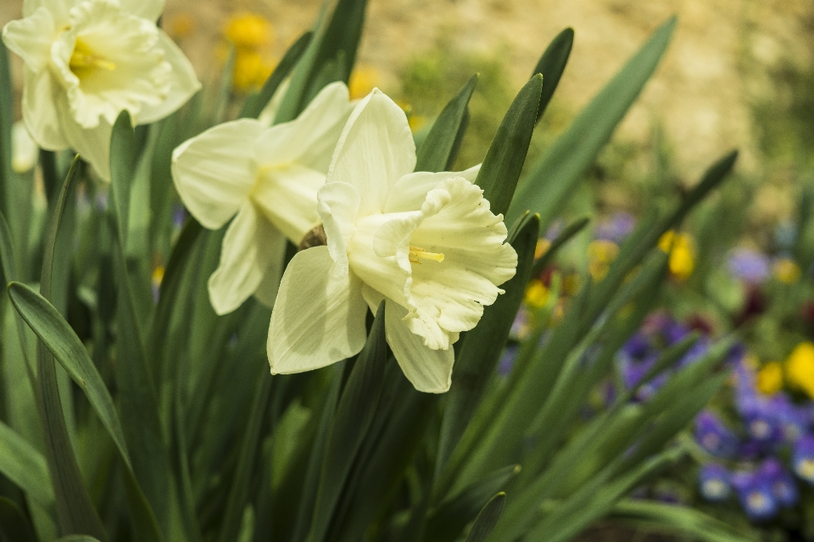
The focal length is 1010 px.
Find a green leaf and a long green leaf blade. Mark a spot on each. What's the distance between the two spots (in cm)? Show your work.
Green leaf: pixel (134, 345), depth ~ 31.1 cm
Long green leaf blade: pixel (484, 347), depth ~ 31.0 cm
Offset in the image plane ~ 10.7 cm
Depth offset = 31.1 - 31.0 = 0.1 cm
Total distance = sqrt(offset in the image plane**2 + depth offset**2) = sqrt(10.7**2 + 0.1**2) = 10.7 cm
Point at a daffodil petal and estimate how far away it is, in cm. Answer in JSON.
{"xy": [315, 314], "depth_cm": 27.8}
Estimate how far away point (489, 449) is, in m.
0.390
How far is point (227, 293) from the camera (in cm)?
31.6
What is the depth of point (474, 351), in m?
0.310
